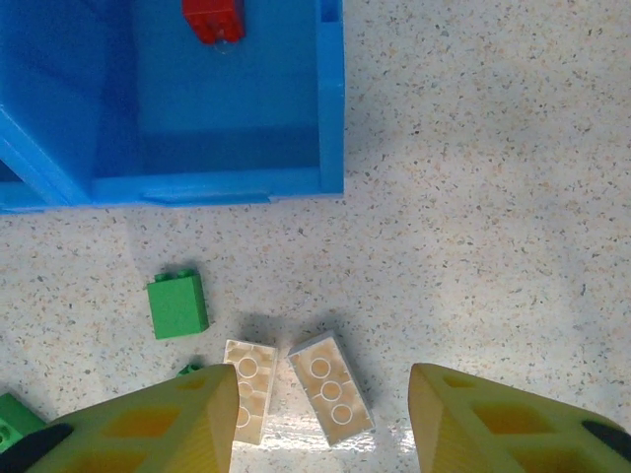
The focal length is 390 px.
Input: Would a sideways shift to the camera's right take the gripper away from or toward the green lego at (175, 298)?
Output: away from
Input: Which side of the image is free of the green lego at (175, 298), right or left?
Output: right
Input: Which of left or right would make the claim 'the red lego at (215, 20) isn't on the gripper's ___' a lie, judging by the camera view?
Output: left
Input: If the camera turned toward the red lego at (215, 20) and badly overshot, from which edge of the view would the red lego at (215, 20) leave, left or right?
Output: right
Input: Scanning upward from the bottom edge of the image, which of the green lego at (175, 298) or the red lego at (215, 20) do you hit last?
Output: the red lego
